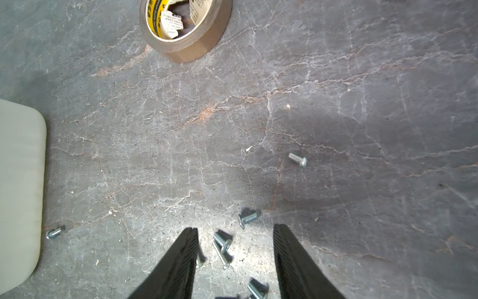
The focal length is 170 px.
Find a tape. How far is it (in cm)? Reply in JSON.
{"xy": [197, 49], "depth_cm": 16.5}
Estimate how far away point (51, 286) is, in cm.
21.2
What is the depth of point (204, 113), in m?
0.168
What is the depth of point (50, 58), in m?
0.265
